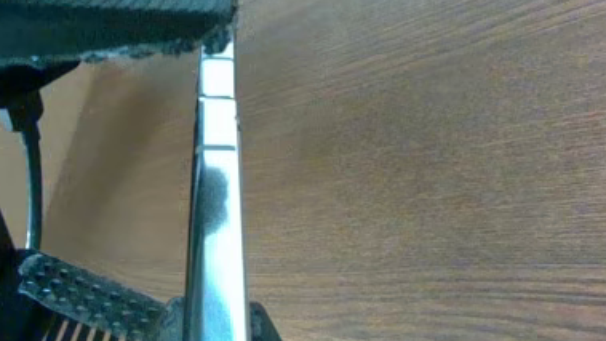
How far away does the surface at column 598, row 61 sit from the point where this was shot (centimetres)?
26.9
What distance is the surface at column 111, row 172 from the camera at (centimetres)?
66.9
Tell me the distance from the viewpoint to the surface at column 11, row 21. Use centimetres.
6.2
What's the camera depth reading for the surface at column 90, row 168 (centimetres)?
73.3
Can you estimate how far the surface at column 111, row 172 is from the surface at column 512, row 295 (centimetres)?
54.4
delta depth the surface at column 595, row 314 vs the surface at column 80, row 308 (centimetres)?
9.1
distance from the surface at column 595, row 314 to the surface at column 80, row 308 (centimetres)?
20.2
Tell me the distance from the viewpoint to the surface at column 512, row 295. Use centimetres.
25.8
